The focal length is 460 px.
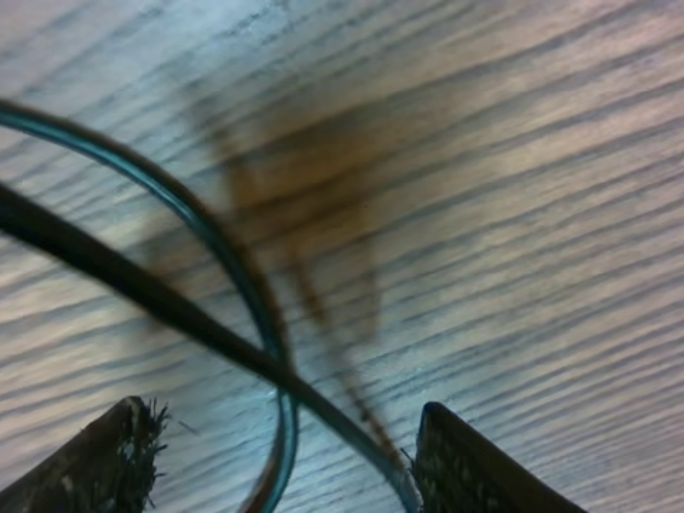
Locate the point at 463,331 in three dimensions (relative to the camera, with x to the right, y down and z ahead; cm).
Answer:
(3.0, 1.9, 12.0)

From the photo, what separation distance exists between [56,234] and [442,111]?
91 mm

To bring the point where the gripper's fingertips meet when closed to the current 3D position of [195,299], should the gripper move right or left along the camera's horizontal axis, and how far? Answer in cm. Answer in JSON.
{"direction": "left", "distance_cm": 2.5}

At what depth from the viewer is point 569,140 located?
0.108m

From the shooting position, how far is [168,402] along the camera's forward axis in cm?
11.7

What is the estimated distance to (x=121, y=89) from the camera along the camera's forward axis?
3.63 inches

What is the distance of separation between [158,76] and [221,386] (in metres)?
0.076

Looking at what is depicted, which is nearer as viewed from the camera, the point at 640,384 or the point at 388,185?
the point at 388,185

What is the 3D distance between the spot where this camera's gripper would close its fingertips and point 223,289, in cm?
3.5

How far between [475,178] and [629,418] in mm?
83

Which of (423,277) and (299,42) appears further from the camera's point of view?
(423,277)

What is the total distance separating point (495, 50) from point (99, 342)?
11.3 cm

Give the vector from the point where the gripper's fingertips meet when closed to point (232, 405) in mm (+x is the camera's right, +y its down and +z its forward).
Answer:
(-18, 5, 25)

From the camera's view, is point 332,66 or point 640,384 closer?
point 332,66

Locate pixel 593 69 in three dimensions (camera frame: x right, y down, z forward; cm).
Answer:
(5.3, -4.0, 10.4)

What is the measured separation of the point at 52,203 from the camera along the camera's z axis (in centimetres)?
9.7

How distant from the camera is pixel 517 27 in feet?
0.325

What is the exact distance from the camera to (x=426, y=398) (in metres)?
0.125

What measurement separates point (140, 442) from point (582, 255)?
106 millimetres

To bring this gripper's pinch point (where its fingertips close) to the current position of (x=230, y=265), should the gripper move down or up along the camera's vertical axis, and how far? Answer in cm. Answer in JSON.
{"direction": "up", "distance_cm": 3.2}

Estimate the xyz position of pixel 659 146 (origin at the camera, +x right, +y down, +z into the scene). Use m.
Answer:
(0.071, -0.025, 0.111)

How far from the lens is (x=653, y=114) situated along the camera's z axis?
0.357 feet

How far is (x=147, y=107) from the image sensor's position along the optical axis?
0.094 meters

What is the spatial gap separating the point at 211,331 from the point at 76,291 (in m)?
0.034

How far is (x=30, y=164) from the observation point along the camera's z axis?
0.309 feet
